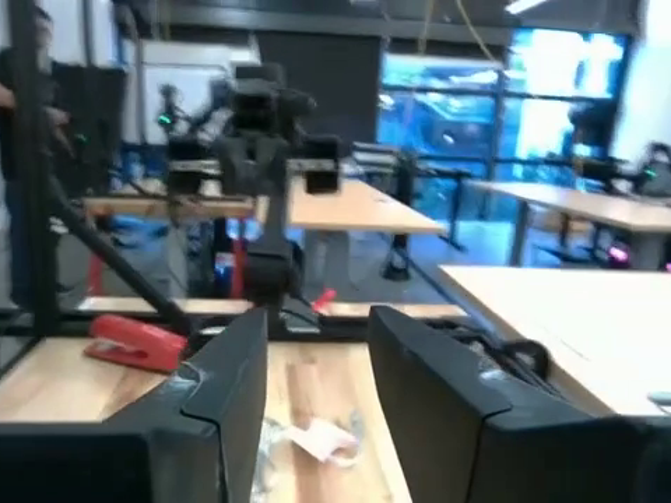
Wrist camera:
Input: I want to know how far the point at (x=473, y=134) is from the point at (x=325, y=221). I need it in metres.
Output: 3.500 metres.
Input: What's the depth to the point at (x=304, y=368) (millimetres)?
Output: 681 millimetres.
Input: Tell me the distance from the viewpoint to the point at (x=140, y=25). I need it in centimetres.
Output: 422.8 centimetres.
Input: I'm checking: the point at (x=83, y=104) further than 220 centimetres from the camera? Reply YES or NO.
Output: YES.
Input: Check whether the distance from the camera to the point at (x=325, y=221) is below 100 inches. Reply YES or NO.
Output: YES.
